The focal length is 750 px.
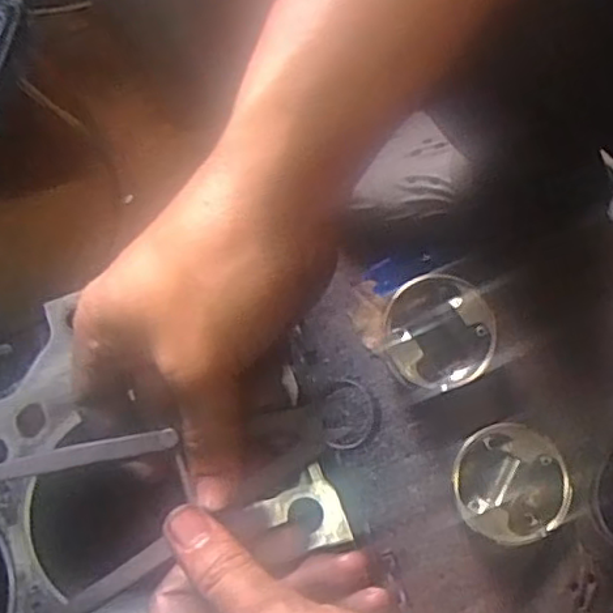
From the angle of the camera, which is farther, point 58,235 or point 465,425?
point 58,235

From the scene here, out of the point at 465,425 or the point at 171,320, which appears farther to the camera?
the point at 465,425

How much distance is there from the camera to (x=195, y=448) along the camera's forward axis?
11.13 inches

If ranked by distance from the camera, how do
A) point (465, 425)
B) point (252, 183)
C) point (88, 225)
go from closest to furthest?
point (252, 183) < point (465, 425) < point (88, 225)

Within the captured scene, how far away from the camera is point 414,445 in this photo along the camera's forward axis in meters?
0.639

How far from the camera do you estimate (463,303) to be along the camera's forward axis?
1.911ft

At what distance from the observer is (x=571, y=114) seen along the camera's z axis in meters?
0.402

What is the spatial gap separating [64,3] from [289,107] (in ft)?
1.782

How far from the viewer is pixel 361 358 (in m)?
0.654

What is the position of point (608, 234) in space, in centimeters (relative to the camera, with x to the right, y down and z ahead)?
(27.3, -6.4, 64.6)

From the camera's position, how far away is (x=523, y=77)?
1.300ft

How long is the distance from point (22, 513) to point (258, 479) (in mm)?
118

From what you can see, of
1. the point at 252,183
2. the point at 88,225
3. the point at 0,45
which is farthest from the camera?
the point at 88,225

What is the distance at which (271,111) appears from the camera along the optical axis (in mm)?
258

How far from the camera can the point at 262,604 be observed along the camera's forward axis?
0.248m

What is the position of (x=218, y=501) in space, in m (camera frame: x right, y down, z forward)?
(-0.032, 0.074, 0.287)

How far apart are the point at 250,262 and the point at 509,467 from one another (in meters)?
0.381

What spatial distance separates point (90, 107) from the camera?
0.719 meters

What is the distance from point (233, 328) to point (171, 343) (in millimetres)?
22

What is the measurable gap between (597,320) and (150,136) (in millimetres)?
443

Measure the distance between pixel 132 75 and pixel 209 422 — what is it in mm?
547

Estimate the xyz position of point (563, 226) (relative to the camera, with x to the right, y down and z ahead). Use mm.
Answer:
(232, -71, 647)
